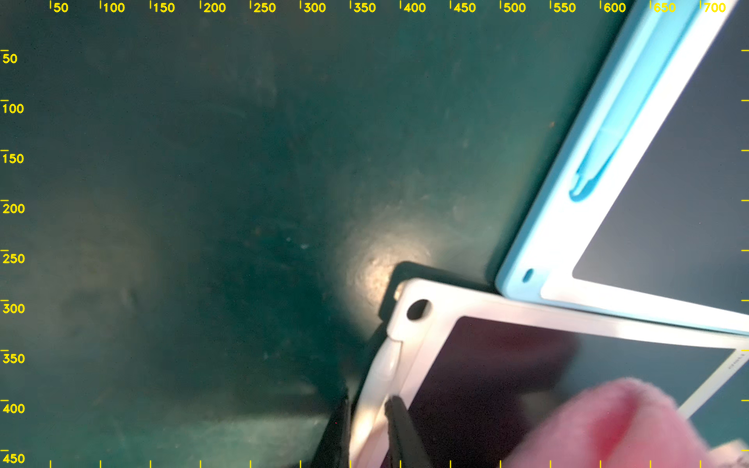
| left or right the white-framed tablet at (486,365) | right |
